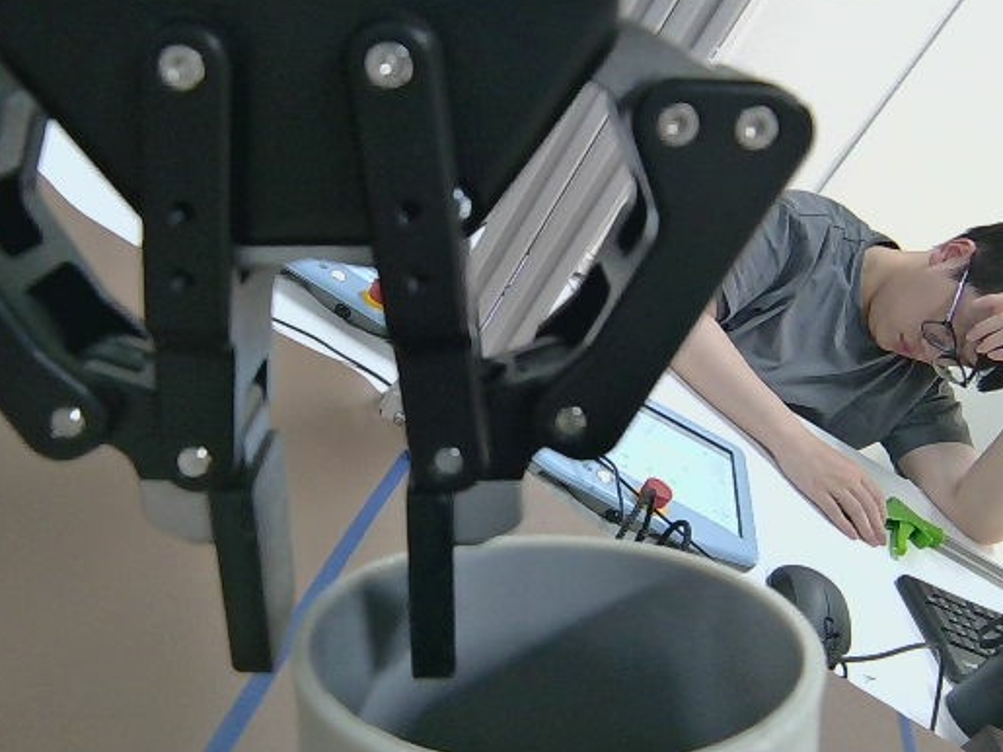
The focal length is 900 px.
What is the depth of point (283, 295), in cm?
89.6
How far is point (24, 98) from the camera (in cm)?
12.5
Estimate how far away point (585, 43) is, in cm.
11.3
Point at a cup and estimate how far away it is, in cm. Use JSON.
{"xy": [639, 680], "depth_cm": 18.1}
